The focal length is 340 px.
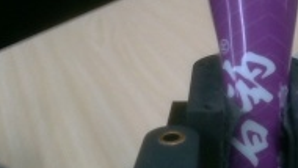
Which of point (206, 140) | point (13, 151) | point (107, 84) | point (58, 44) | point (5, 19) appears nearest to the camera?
point (206, 140)

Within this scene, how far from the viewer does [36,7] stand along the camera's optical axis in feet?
2.375

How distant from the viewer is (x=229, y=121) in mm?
80

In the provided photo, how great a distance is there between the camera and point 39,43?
48.0cm

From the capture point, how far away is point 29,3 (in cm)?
71.0

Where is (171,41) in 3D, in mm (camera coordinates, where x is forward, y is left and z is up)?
(419, -29, 52)

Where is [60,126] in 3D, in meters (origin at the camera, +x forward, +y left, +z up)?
(0.370, 0.086, -0.042)

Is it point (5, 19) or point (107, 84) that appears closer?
point (107, 84)

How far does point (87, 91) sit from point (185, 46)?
0.123 meters

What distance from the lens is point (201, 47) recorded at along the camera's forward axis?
0.399m

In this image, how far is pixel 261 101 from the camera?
0.252 feet

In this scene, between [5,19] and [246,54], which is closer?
[246,54]

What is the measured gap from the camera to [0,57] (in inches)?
18.80

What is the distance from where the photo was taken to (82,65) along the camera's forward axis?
0.429 meters

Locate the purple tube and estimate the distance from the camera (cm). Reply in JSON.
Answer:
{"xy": [253, 13], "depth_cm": 7.5}

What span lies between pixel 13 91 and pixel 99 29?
0.128 meters

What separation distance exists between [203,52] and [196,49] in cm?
1.0

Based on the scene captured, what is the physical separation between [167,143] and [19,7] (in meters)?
0.697
